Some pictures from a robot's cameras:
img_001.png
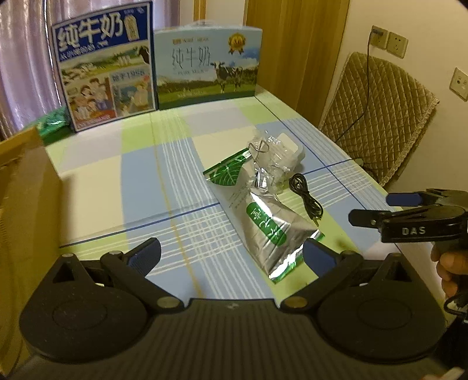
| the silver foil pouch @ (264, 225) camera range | 0.257 meters. |
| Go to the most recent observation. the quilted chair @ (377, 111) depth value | 0.667 meters. |
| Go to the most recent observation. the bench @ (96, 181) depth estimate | 0.329 meters. |
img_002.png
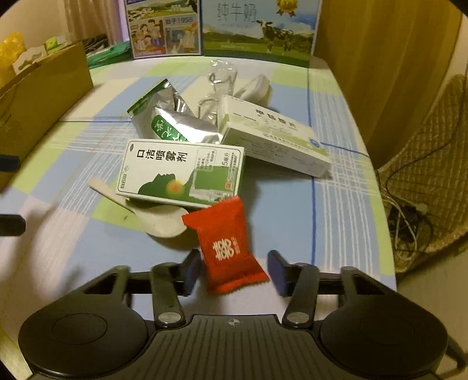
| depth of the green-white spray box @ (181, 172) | 0.177 meters. |
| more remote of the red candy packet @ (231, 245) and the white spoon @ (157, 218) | The white spoon. |
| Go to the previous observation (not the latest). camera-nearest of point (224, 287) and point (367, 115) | Point (224, 287). |
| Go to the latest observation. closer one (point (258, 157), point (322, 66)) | Point (258, 157). |
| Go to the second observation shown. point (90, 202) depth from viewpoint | 0.204 meters. |
